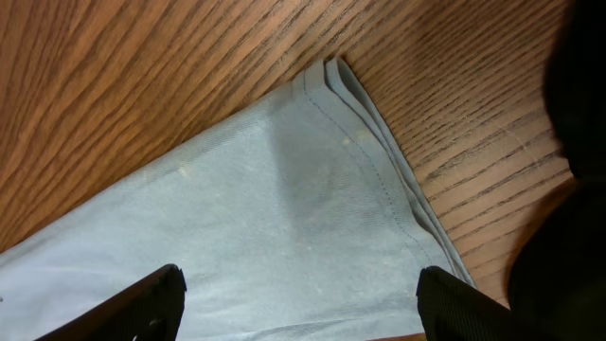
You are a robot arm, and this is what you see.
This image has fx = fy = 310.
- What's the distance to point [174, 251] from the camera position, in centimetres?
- Depth: 22.4 cm.
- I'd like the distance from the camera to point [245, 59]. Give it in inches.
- 5.6 in or so.
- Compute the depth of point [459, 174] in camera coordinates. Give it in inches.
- Point [459, 174] sits about 5.9 in away.
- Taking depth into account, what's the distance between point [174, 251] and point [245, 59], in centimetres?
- I'd say 15.3 cm.
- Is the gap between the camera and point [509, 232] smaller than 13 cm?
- No.
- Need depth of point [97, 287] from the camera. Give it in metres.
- Roughly 0.272 m.
